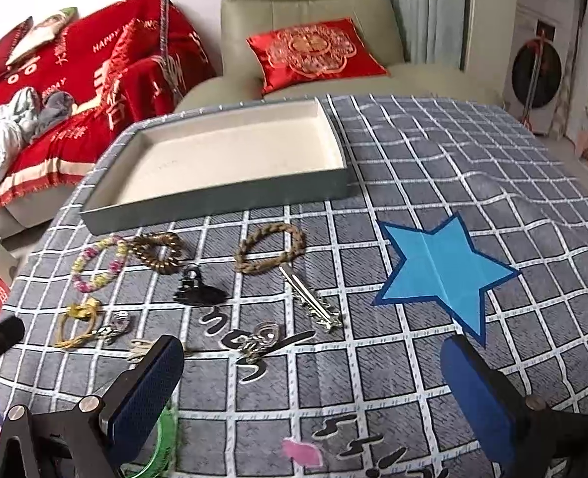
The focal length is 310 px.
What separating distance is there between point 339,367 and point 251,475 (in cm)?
8.7

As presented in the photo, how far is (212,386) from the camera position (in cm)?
17.5

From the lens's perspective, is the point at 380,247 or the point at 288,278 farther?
the point at 380,247

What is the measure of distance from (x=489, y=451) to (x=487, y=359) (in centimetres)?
13.5

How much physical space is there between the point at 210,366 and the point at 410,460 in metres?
0.139

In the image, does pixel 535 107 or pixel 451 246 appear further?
pixel 535 107

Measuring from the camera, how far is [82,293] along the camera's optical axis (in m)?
0.240

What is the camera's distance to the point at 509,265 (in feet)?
0.705

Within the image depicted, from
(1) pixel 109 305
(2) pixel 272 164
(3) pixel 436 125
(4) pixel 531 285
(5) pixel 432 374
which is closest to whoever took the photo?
(5) pixel 432 374

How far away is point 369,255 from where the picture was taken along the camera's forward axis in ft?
0.788

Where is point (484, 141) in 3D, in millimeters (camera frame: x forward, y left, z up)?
(369, -279, 148)

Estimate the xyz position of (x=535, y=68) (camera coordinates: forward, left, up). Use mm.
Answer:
(981, -1194, 886)

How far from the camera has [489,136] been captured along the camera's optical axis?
0.381 metres

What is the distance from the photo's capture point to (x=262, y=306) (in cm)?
21.7

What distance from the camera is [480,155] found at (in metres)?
0.339

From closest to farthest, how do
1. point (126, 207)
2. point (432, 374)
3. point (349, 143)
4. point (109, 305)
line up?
point (432, 374)
point (109, 305)
point (126, 207)
point (349, 143)

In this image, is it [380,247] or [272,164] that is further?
[272,164]

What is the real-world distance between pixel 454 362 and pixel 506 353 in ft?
0.410

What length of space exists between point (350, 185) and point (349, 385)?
0.665 ft

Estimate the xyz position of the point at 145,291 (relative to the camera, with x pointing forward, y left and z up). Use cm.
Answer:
(23.5, 12.7, -4.3)

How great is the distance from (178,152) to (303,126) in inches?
7.16

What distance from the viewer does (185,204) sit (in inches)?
11.04

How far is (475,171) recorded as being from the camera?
0.303 metres
